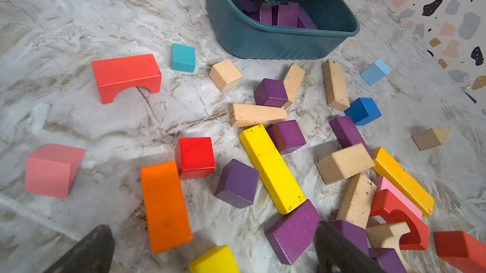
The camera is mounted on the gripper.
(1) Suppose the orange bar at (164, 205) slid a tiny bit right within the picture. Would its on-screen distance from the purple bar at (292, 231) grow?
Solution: no
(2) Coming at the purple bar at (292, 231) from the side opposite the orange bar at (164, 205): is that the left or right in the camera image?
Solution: right
